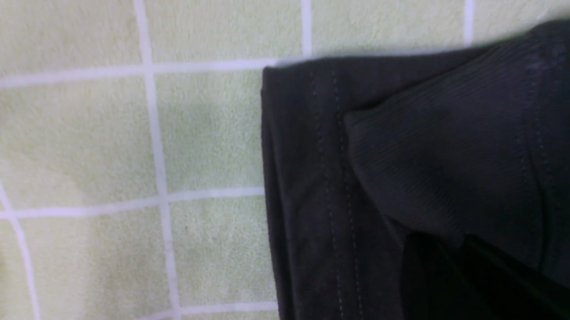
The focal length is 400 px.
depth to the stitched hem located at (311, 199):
12 cm
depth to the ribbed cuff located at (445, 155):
12 cm
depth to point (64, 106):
11 cm
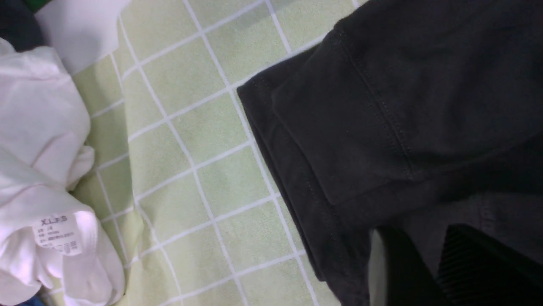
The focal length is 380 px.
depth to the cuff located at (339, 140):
22 cm
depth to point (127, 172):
28 cm
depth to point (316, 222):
23 cm
